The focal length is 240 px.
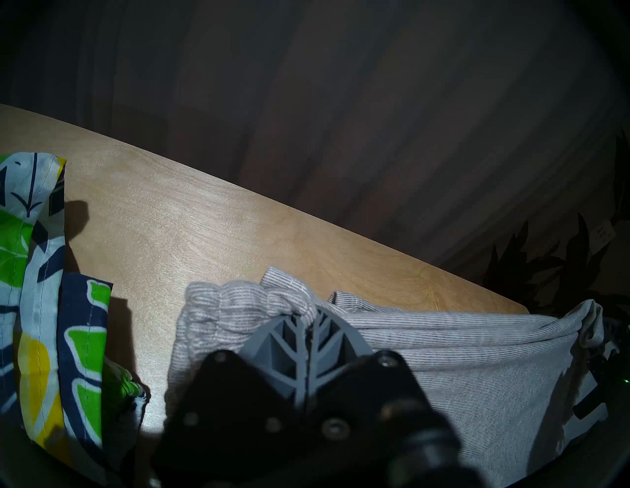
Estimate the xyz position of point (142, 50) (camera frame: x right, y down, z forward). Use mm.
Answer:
(-460, -529, 525)

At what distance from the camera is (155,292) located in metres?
0.149

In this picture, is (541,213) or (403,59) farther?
(541,213)

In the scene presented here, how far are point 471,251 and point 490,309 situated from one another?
840 millimetres

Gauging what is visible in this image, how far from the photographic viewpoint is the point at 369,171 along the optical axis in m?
0.794

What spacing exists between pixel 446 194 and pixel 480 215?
208 millimetres

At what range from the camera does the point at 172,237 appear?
0.582ft

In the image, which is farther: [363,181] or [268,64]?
[363,181]

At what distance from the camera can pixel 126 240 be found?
15.8cm

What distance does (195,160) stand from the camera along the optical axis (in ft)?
2.618

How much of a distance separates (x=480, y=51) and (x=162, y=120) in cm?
93.0

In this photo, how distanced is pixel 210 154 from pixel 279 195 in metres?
0.280

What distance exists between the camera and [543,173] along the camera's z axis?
72.3 centimetres

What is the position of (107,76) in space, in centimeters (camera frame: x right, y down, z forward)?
(-60.8, -50.0, 55.7)

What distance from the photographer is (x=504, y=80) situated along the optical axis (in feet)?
1.718

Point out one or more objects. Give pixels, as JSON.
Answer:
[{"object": "leaf-print shorts", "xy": [51, 306]}]

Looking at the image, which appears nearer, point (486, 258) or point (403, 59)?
point (403, 59)

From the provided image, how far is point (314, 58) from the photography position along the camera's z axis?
22.22 inches
